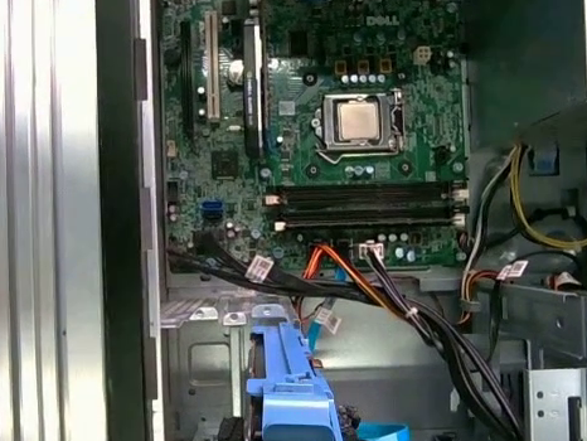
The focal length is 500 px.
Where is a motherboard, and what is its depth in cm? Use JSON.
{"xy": [315, 125], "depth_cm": 40.3}
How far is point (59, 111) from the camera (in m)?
0.425
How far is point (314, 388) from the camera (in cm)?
13.5
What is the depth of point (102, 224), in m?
0.247
